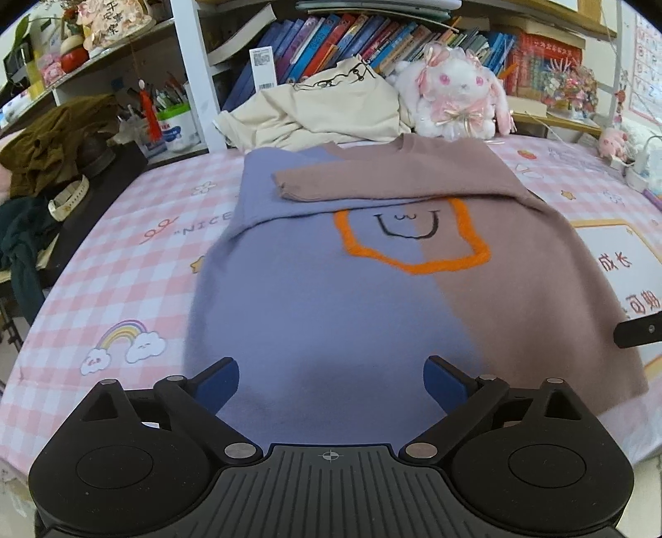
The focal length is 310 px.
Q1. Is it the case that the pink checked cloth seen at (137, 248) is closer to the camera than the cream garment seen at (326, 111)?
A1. Yes.

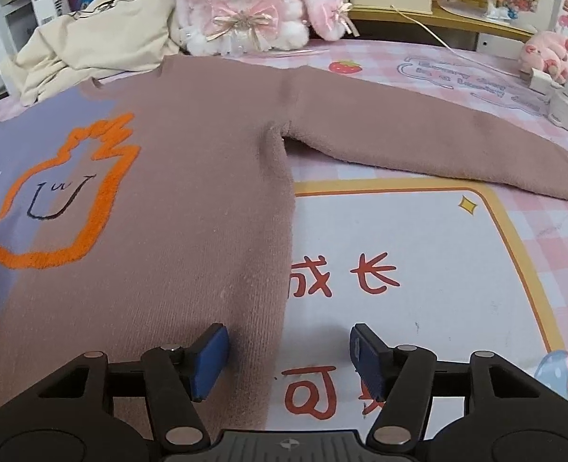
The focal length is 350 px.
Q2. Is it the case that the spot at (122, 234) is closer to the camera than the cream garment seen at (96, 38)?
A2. Yes.

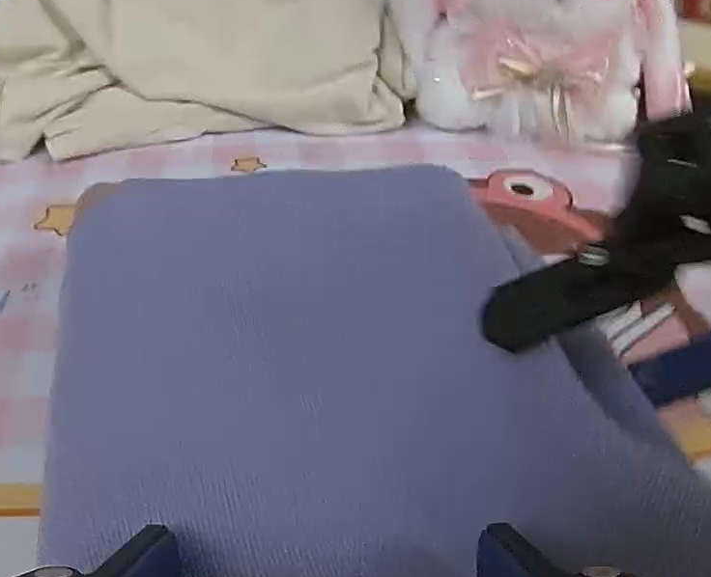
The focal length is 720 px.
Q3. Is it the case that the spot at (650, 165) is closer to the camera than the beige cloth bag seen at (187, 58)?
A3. Yes.

